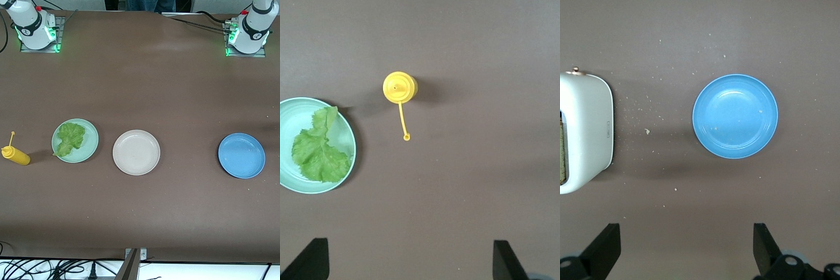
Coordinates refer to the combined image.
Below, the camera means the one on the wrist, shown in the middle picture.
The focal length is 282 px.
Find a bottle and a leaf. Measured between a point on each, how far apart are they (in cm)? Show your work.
Bottle: pixel (399, 87), depth ≈ 41.1 cm
Leaf: pixel (322, 150), depth ≈ 56.4 cm
Offset across the image ≈ 19.8 cm
Depth offset = 56.4 - 41.1 = 15.3 cm
Straight-line distance = √(offset across the image² + depth offset²) = √(19.8² + 15.3²) = 25.0 cm
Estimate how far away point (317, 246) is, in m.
0.137
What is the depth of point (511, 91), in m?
0.560
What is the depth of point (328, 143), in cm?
57.9
